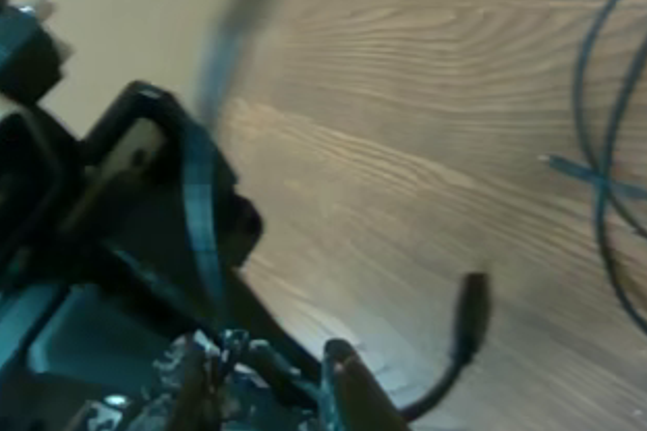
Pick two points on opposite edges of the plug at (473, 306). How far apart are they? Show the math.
Real size ≈ 5.8 cm
Edge pixels: (470, 362), (475, 275)
Apparent size = √((475 − 470)² + (362 − 275)²) = 87 px
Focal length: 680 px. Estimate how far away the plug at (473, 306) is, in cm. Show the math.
Depth = focal length × real size / apparent size = 680 × 5.8 / 87 = 45.3 cm
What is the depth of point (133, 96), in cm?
18.5
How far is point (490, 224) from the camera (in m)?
0.461
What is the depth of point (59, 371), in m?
0.146
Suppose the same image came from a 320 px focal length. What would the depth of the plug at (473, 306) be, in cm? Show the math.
Depth = focal length × real size / apparent size = 320 × 5.8 / 87 = 21.3 cm
